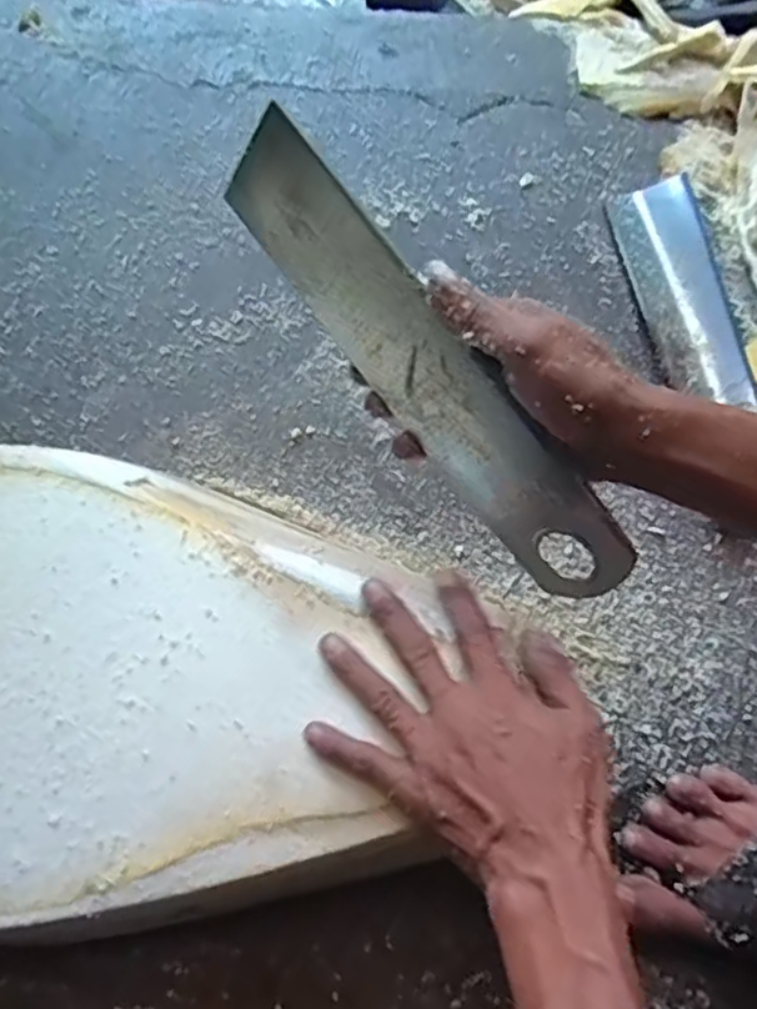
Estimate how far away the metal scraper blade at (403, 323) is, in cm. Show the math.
Opposite edges: (244, 150), (609, 591)
True size: about 31.6 cm
Size in the image = sqrt((609 - 244)^2 + (591 - 150)^2) = 572 px
Focal length: about 750 px
Distance = focal length * true size / size in the image = 750 * 31.6 / 572 = 41.4 cm
